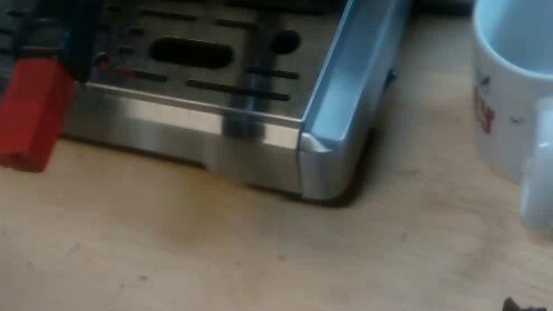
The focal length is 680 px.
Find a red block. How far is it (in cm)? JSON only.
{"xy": [24, 130], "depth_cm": 27.4}
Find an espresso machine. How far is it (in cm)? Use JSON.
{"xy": [242, 63], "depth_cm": 39.8}
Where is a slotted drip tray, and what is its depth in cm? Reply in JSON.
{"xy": [212, 36], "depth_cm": 41.4}
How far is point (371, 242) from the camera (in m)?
0.391
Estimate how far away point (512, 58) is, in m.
0.378
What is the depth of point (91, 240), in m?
0.429
